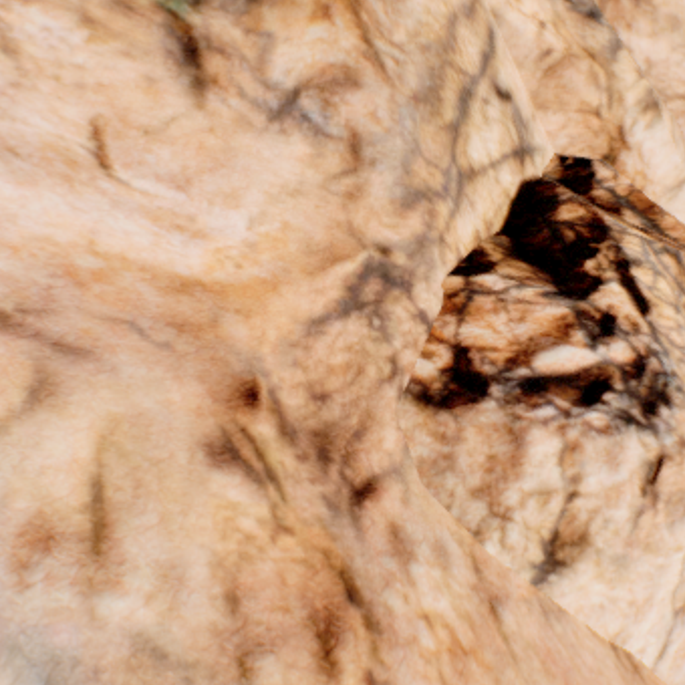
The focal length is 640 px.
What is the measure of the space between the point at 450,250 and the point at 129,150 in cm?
259

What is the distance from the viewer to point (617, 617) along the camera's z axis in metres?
4.21

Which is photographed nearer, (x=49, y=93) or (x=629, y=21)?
(x=49, y=93)

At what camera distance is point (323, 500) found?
369cm

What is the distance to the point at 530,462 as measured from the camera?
13.8 ft

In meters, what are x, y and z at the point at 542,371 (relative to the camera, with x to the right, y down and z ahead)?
(1.47, 0.20, 4.57)

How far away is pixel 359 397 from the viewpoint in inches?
172

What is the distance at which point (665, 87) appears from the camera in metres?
9.87

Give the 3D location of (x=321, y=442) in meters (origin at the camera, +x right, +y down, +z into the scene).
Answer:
(-0.11, 0.60, 4.08)

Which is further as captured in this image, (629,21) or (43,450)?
(629,21)

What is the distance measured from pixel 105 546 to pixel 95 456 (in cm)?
43

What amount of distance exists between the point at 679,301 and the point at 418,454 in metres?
3.37

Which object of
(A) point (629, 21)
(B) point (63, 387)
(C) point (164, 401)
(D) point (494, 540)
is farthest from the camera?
(A) point (629, 21)

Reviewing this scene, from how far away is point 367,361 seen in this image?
14.8 feet

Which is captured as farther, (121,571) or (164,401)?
(164,401)

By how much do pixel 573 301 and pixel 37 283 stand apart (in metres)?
3.74

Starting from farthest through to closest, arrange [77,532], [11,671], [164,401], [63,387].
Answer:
[164,401] > [63,387] > [77,532] > [11,671]

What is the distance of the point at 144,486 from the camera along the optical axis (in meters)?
3.12

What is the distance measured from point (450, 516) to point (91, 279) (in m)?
2.62

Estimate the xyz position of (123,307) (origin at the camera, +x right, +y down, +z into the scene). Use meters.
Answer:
(-1.19, -0.21, 3.74)

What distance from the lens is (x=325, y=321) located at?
452 cm

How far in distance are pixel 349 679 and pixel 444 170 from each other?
4085 millimetres

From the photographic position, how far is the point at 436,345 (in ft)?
15.8
